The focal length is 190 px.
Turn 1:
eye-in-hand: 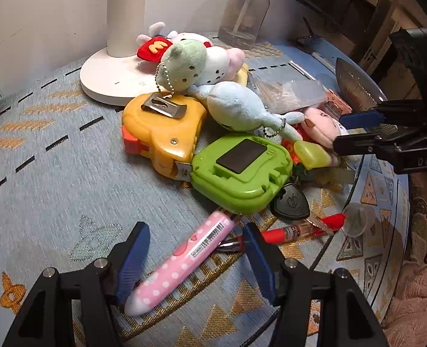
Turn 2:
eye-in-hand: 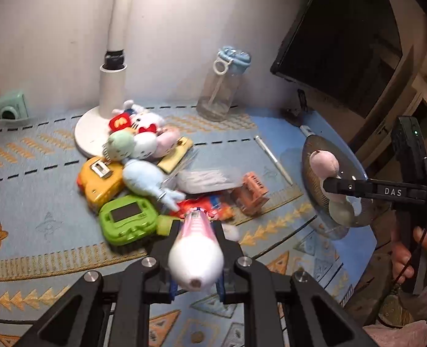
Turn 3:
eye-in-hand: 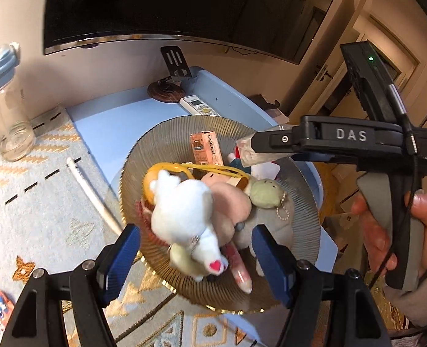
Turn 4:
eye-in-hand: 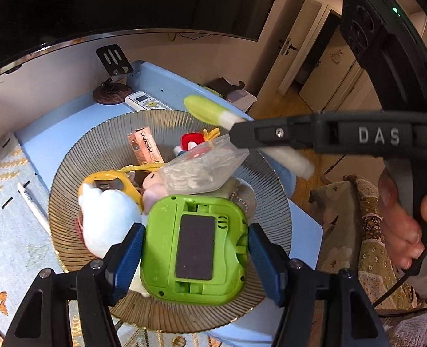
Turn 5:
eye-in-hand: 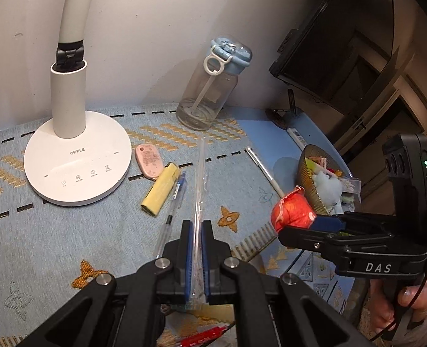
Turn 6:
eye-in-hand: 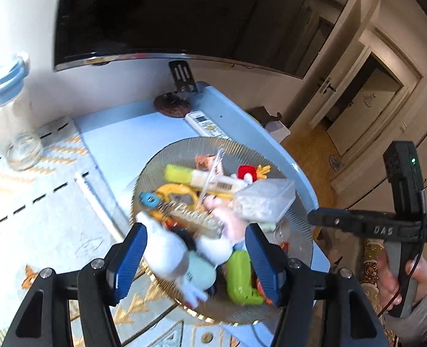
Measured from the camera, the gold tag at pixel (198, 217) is 204 mm away.
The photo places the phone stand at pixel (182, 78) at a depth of 378 mm.
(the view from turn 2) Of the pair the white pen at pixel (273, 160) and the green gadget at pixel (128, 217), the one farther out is the white pen.
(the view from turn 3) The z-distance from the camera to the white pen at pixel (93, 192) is 208 mm.
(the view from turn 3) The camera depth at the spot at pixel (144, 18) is 176 mm.
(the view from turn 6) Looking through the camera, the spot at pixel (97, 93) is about 294 mm away.
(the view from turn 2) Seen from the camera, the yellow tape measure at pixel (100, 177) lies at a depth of 225 mm.
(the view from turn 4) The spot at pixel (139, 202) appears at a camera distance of 190 mm.
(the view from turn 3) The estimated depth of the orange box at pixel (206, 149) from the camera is 256 mm.
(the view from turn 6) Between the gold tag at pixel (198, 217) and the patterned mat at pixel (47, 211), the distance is 212 mm.
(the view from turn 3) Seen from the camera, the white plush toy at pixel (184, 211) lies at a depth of 154 mm.
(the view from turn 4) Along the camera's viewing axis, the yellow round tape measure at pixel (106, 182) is 182 mm out.
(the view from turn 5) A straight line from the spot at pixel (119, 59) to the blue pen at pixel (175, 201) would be 231 mm long.
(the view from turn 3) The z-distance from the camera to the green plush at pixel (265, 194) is 215 mm.
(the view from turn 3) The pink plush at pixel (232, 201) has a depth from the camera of 206 mm.
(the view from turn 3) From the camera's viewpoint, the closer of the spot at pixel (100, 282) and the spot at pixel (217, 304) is the spot at pixel (100, 282).
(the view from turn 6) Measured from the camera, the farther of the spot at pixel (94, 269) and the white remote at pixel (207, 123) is the white remote at pixel (207, 123).
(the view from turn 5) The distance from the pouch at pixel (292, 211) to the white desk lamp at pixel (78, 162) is 245 mm.
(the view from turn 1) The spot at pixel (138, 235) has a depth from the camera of 94 mm.
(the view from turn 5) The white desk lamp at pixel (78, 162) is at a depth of 189 mm.
